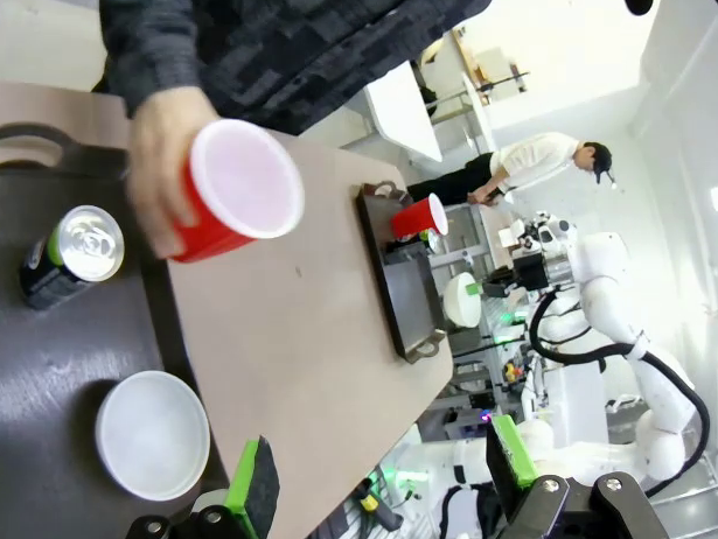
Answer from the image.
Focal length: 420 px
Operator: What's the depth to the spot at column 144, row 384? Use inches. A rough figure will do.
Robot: About 13 inches.
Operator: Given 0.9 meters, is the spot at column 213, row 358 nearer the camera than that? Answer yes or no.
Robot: Yes.
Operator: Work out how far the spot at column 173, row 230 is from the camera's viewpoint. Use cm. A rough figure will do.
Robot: About 30 centimeters.
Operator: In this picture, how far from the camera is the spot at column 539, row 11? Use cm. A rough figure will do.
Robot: About 372 centimeters.
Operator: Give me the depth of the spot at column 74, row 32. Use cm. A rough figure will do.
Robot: About 117 centimeters.
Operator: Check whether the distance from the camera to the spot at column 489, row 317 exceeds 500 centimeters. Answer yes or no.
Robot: No.
